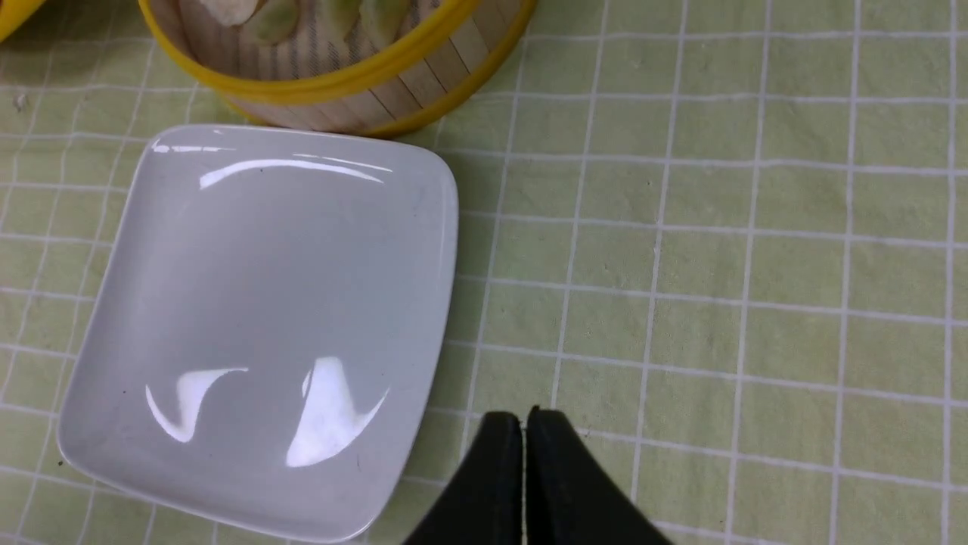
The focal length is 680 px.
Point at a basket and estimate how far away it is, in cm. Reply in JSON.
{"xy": [364, 83], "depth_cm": 38.3}
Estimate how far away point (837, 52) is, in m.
0.38
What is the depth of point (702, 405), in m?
0.35
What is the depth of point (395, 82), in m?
0.39
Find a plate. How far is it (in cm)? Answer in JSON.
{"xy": [256, 302], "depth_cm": 43.7}
